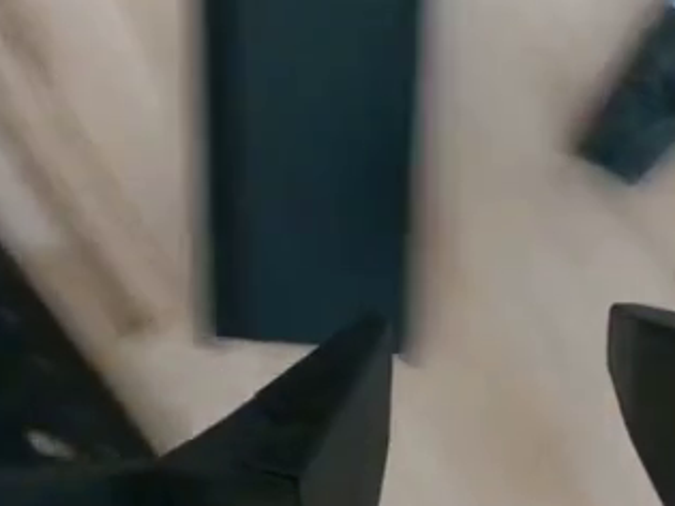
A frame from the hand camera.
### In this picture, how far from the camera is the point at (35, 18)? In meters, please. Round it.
0.18

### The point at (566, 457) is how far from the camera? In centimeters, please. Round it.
18

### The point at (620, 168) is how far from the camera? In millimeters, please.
156

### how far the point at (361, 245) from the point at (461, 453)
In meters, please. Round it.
0.06

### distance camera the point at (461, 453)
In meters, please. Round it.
0.18

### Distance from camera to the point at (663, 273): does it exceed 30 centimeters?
No.

